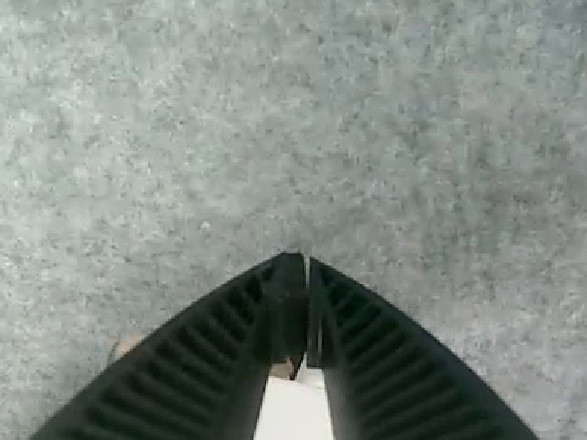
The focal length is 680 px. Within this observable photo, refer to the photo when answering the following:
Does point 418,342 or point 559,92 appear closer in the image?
point 418,342

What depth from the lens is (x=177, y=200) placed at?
0.223 m

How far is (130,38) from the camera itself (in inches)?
7.73

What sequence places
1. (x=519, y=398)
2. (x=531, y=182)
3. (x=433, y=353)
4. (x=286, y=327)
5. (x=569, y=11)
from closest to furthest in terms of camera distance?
(x=433, y=353) → (x=286, y=327) → (x=569, y=11) → (x=531, y=182) → (x=519, y=398)

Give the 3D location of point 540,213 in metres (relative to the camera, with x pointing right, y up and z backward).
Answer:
(0.078, 0.002, -0.212)

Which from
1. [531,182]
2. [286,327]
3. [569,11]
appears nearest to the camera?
[286,327]

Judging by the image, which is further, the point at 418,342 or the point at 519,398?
the point at 519,398

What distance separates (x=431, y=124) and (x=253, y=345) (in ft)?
0.365

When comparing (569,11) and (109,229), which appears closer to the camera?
(569,11)

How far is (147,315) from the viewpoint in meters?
0.249

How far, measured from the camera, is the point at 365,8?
184mm

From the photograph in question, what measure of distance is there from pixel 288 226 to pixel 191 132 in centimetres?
4.3

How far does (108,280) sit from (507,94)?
14.7cm

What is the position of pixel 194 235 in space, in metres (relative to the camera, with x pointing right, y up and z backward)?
(-0.032, -0.005, -0.228)

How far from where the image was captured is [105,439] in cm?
8.9

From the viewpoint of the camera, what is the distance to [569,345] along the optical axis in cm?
23.9

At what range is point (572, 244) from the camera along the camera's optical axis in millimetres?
216

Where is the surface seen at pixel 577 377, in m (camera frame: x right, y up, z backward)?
(0.103, -0.057, -0.247)

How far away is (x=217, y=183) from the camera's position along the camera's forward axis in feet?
0.712

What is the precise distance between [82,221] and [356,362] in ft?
0.494

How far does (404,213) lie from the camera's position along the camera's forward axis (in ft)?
0.712

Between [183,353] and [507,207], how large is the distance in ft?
0.453

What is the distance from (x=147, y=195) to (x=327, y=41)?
0.078 metres
